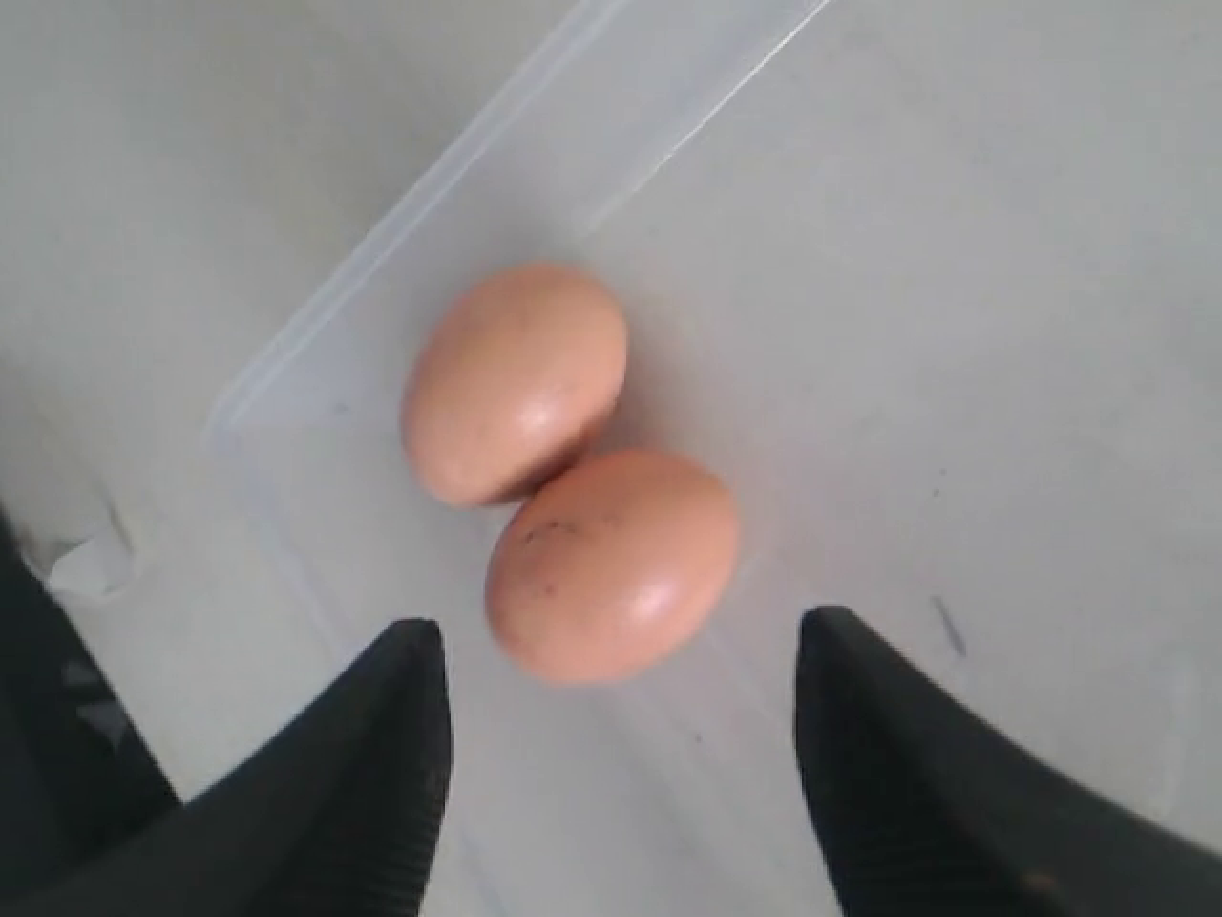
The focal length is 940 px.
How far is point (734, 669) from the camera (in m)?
0.216
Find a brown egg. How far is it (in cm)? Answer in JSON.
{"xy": [613, 564], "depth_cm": 17.3}
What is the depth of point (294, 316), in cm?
25.8
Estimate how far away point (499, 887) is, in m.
0.245
